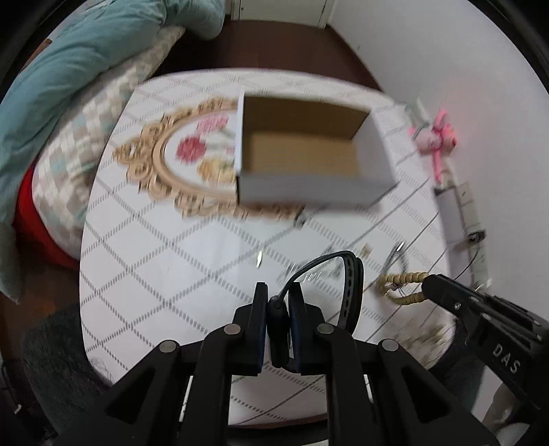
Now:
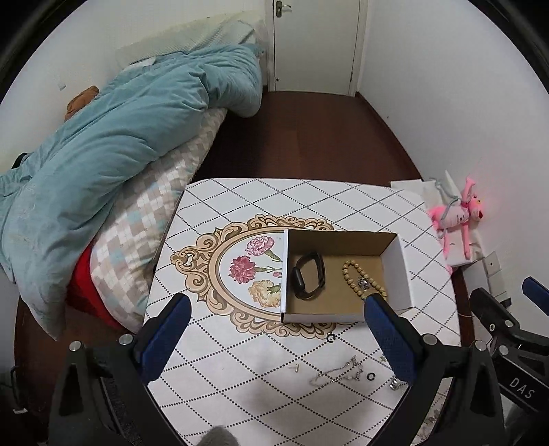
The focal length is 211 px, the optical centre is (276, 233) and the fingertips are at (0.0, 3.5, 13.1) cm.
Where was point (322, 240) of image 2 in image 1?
[283, 109]
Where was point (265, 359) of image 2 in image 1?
[218, 250]
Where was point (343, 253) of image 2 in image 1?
[309, 130]
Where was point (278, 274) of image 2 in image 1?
[231, 150]
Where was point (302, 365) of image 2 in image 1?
[266, 255]
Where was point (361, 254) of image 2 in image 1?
[329, 134]
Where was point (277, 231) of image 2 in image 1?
[232, 111]
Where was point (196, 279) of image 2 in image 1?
[138, 168]
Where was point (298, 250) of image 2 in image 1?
[256, 124]
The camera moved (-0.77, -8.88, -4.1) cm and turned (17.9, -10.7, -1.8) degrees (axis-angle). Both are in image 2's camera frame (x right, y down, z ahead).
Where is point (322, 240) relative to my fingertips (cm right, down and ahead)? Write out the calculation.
In image 1: (283, 109)
Lens distortion: too large to triangulate
Depth by eye ≈ 30.9 cm
Right of the camera = (x - centre x) · depth / focal length = (322 - 276) · 30.9 / 211 = 6.7 cm
Down from the camera = (y - centre y) · depth / focal length = (240 - 233) · 30.9 / 211 = 1.0 cm
Offset = (right, down, depth) - fingertips = (6.7, 1.0, 30.9) - (0.0, 3.5, 13.1) = (6.7, -2.5, 17.8) cm
Between the fingers? no
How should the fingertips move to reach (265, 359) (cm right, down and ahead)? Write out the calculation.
In image 1: (218, 250)
Lens distortion: too large to triangulate
Depth by eye ≈ 25.8 cm
Right of the camera ≈ -1.6 cm
Down from the camera ≈ 17.7 cm
Offset = (right, down, depth) - fingertips = (-1.6, 17.7, 25.8) - (0.0, 3.5, 13.1) = (-1.6, 14.2, 12.7) cm
Between the fingers? no
